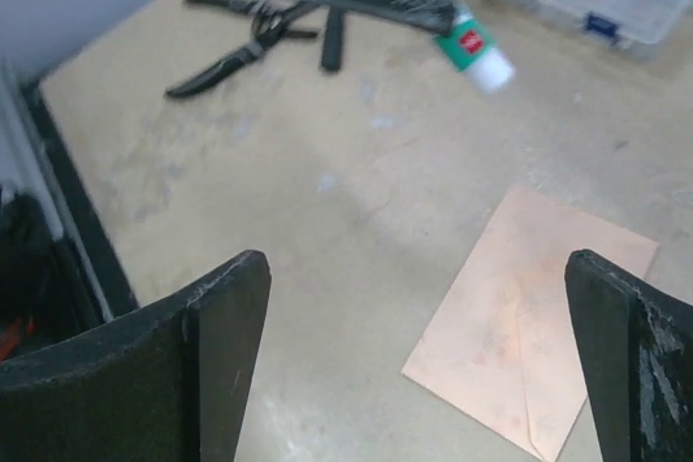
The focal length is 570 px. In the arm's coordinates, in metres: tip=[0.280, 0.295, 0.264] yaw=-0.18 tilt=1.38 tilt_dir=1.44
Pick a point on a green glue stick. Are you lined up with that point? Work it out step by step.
Green glue stick: at (468, 47)
Where the gripper would land if lowered vertically: (513, 447)
Gap right in the picture ≈ 0.015 m, ignoring height (the point only appears left of the landing spot because of the viewpoint)
Gap up in the picture ≈ 0.119 m
Picture right, in the arm's axes = (cos(yaw), sin(yaw)) = (cos(-0.18), sin(-0.18)) = (0.984, -0.179)
Picture up, in the arm's axes = (-sin(yaw), cos(yaw)) = (0.179, 0.984)
Move = gap right × picture right + gap up × picture up = 0.015 × (0.984, -0.179) + 0.119 × (0.179, 0.984) = (0.036, 0.114) m
New position = tip + move = (0.280, 0.295) + (0.036, 0.114) = (0.316, 0.409) m
Distance to move = √(0.036² + 0.114²) = 0.120 m
Lined up (within 0.02 m)? 0.120 ≥ 0.02, so no
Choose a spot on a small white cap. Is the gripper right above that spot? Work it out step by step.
Small white cap: at (492, 70)
Where the gripper would land if lowered vertically: (513, 447)
Gap right in the picture ≈ 0.023 m, ignoring height (the point only appears left of the landing spot because of the viewpoint)
Gap up in the picture ≈ 0.116 m
Picture right, in the arm's axes = (cos(yaw), sin(yaw)) = (cos(-0.18), sin(-0.18)) = (0.984, -0.179)
Picture up, in the arm's axes = (-sin(yaw), cos(yaw)) = (0.179, 0.984)
Move = gap right × picture right + gap up × picture up = 0.023 × (0.984, -0.179) + 0.116 × (0.179, 0.984) = (0.043, 0.110) m
New position = tip + move = (0.280, 0.295) + (0.043, 0.110) = (0.323, 0.405) m
Distance to move = √(0.043² + 0.110²) = 0.118 m
Lined up (within 0.02 m)? 0.118 ≥ 0.02, so no
